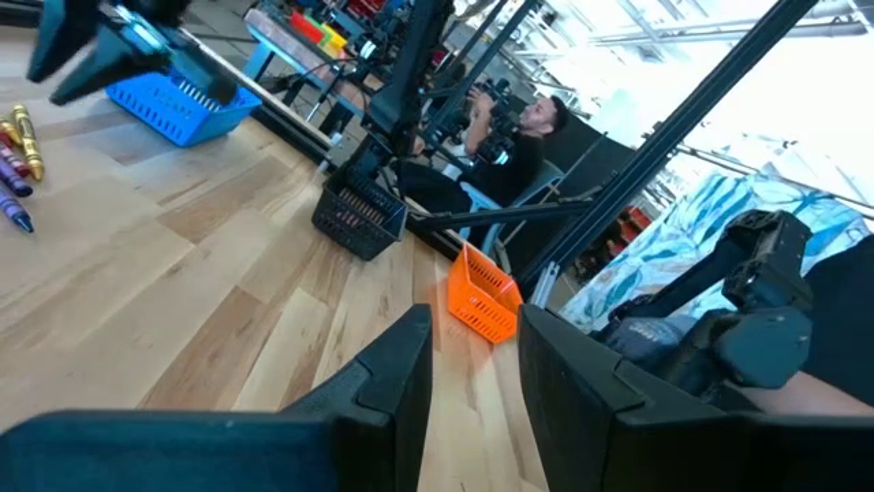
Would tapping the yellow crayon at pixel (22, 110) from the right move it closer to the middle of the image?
no
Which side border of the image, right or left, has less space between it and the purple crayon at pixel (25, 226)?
left
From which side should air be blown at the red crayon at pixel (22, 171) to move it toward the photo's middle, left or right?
left
